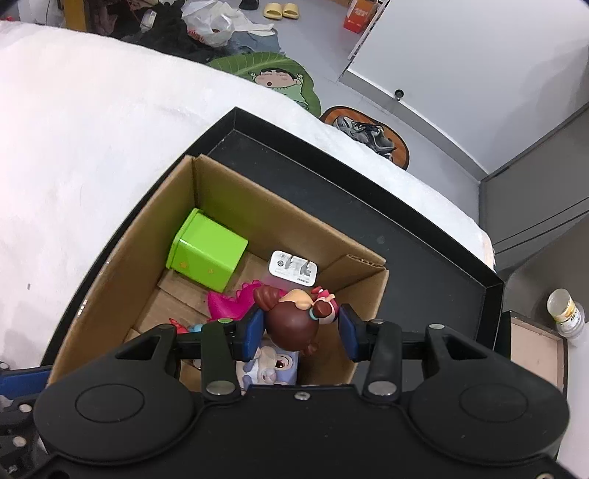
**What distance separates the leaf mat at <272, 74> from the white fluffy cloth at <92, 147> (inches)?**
39.0

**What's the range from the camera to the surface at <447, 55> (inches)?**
32.5

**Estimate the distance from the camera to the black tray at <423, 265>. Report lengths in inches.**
12.2

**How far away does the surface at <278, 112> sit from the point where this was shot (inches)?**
12.8

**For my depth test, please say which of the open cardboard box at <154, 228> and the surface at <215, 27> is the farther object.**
surface at <215, 27>

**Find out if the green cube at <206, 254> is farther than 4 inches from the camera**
yes

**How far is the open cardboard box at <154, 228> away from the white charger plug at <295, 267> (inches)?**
4.2

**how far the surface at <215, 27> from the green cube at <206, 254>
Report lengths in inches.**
42.7

